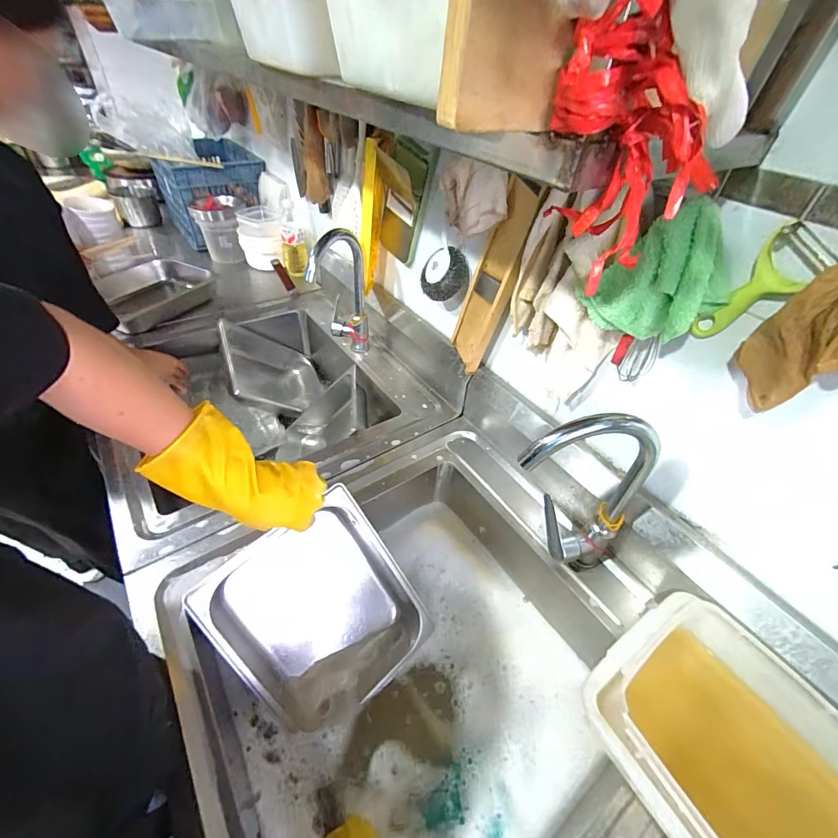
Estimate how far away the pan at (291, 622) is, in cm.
62.5
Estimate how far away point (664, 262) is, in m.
0.398
